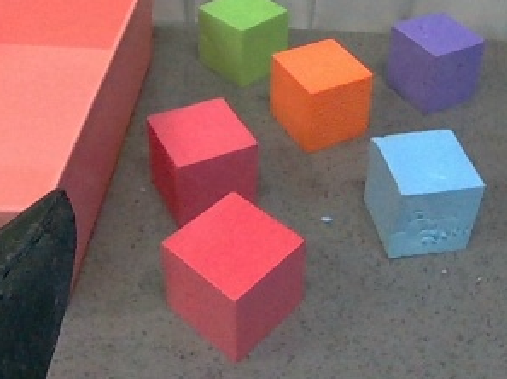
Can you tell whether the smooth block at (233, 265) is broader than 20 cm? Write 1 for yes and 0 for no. 0
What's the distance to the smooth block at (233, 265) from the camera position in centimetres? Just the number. 37.5
